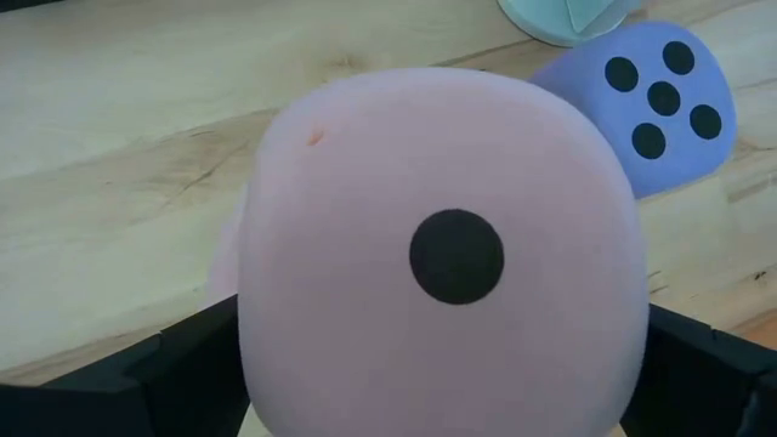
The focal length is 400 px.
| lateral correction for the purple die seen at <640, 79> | right |
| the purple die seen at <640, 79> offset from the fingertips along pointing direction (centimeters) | 9.3 |
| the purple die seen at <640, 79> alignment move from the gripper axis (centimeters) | 10.3 to the right and 5.6 up |
